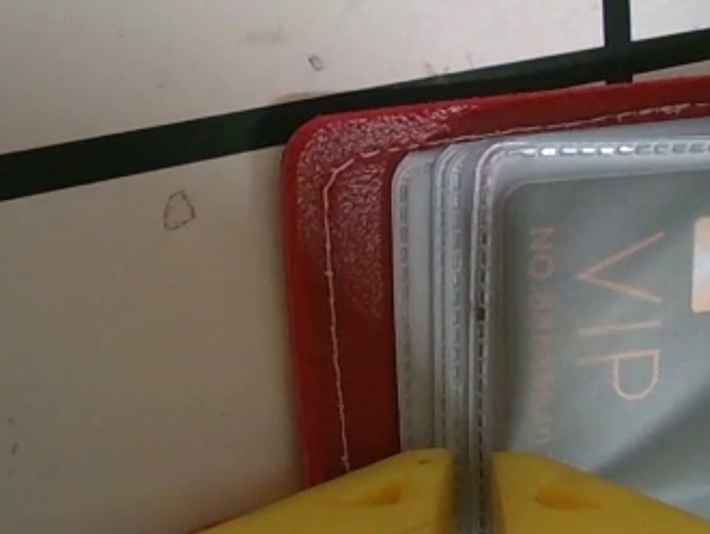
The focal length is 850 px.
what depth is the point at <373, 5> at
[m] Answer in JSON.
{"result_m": 0.082}

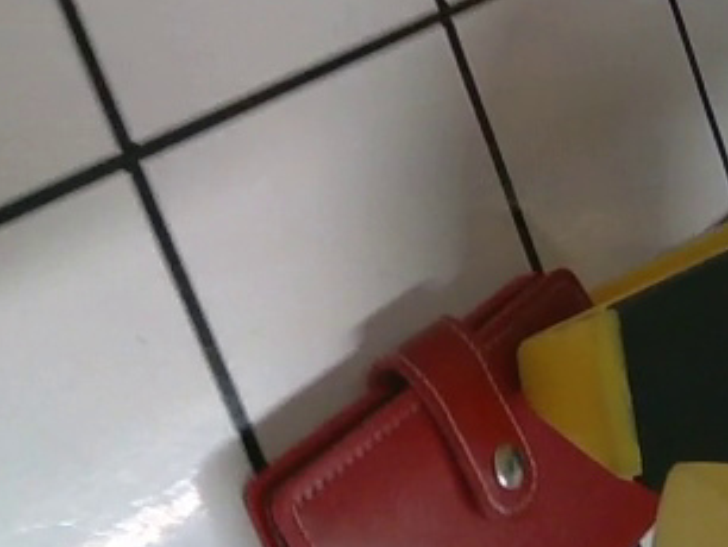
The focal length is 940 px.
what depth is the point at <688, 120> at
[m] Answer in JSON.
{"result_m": 0.314}

